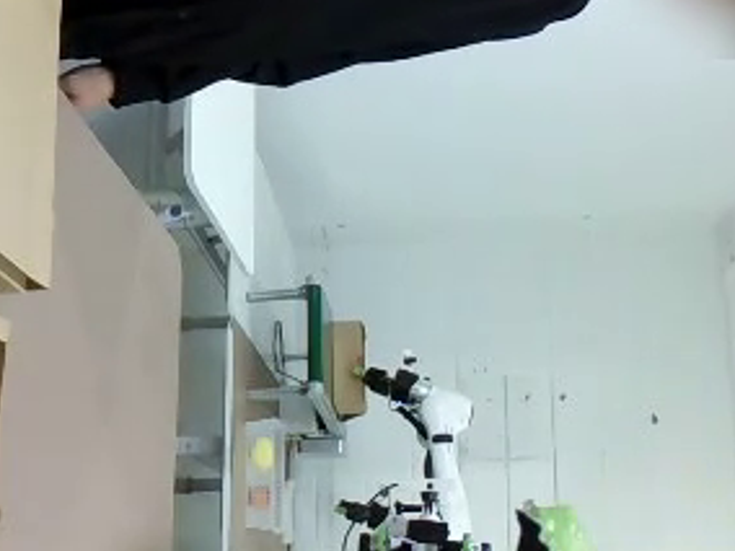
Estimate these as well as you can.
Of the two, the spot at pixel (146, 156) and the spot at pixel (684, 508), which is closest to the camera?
the spot at pixel (146, 156)

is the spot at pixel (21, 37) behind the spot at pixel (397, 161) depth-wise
no

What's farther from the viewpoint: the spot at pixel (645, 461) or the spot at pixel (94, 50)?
the spot at pixel (645, 461)

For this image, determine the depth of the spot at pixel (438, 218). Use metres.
about 3.86 m

